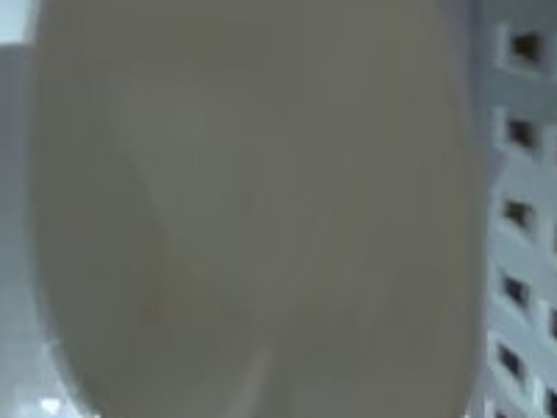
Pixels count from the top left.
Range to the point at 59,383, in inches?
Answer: 6.7 in.
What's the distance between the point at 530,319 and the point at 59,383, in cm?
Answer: 8.7 cm.
